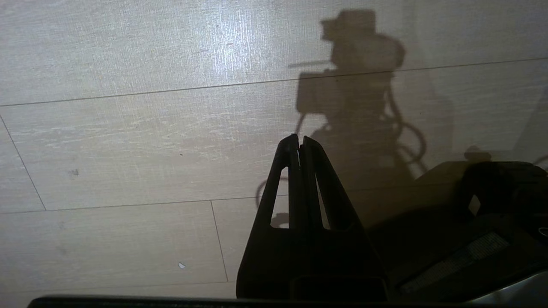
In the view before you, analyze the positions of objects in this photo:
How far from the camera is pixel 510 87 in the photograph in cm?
41.1

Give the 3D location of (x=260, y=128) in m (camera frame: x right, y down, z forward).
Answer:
(-0.024, -0.044, 0.442)

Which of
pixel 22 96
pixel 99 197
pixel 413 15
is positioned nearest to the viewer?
pixel 413 15

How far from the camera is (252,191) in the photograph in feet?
1.591

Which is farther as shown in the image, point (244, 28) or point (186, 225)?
point (186, 225)

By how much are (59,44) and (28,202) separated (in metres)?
0.306

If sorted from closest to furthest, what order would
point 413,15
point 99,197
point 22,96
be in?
point 413,15 → point 22,96 → point 99,197

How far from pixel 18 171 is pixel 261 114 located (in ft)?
1.451

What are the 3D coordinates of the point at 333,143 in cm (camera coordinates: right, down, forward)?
(9.5, -2.0, 45.0)

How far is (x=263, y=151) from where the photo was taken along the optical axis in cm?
45.7

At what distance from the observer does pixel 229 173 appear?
473 millimetres

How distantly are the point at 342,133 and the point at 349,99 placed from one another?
0.054m

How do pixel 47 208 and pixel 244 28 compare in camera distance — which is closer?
pixel 244 28

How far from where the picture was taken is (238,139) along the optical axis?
17.69 inches

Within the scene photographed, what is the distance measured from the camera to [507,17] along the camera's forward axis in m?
0.375

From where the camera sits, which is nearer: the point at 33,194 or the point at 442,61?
the point at 442,61

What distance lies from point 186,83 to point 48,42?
0.664 ft

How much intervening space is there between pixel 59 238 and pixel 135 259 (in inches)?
5.88

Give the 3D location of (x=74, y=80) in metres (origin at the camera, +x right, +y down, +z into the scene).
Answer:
(-0.305, -0.115, 0.418)

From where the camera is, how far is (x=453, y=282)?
0.273 meters

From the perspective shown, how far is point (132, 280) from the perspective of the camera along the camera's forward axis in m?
0.577

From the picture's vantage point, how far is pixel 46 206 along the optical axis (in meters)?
0.511

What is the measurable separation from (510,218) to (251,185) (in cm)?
34.8
